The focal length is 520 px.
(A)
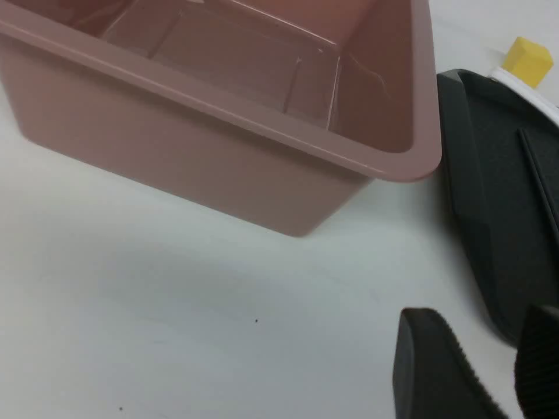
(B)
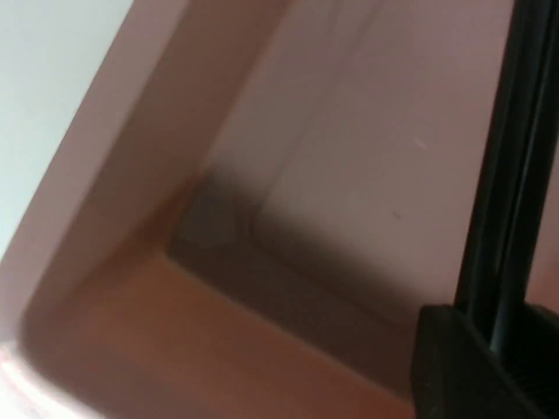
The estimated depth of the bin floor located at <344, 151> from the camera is 25.4 cm.
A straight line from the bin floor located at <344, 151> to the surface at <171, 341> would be 11.8 cm long.
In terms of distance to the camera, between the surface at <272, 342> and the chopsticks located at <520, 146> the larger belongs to the surface at <272, 342>.
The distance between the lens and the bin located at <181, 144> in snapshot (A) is 24.0 cm.
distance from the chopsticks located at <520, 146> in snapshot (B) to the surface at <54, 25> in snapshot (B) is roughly 22.2 cm
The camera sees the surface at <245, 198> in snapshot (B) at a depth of 25.7 cm.
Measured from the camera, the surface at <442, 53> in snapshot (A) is 54.5 cm away.
